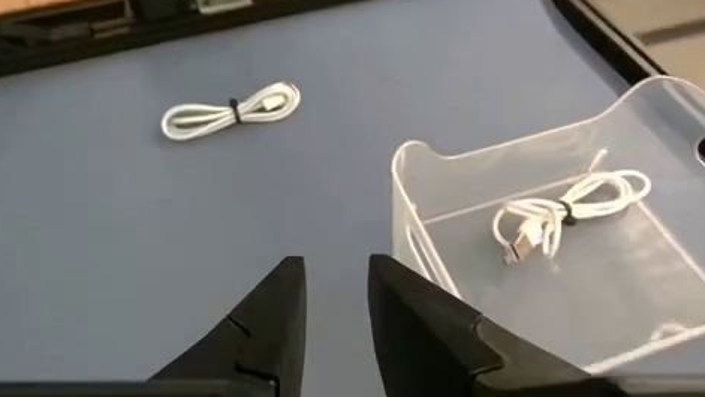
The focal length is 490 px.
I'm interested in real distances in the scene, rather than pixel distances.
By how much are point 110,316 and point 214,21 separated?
282 millimetres

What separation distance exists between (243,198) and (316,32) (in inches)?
7.57

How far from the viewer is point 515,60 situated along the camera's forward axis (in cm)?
43.3

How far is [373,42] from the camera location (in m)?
0.44

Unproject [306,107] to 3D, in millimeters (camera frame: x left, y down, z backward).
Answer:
(38, -74, -392)

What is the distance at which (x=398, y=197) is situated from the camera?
26.7 centimetres

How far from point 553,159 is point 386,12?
0.726ft

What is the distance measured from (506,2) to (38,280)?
1.518 ft

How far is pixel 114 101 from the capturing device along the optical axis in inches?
15.27

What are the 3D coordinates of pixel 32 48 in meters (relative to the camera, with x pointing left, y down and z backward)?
(0.279, -0.131, -0.395)

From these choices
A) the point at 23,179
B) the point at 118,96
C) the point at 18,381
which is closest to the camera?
the point at 18,381

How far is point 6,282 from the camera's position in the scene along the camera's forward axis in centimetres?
29.4

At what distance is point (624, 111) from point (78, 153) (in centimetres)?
38.4

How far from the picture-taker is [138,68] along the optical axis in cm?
41.1

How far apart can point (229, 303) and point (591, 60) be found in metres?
0.36

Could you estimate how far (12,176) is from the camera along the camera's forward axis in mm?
341

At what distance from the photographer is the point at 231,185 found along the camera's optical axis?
13.62 inches

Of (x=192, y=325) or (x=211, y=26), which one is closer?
(x=192, y=325)

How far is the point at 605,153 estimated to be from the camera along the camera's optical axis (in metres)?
0.35

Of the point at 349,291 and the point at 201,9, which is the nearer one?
the point at 349,291

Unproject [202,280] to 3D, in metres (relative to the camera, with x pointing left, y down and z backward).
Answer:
(0.096, 0.052, -0.303)

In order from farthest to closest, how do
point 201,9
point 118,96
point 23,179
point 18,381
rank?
point 201,9 → point 118,96 → point 23,179 → point 18,381

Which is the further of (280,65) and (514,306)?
(280,65)
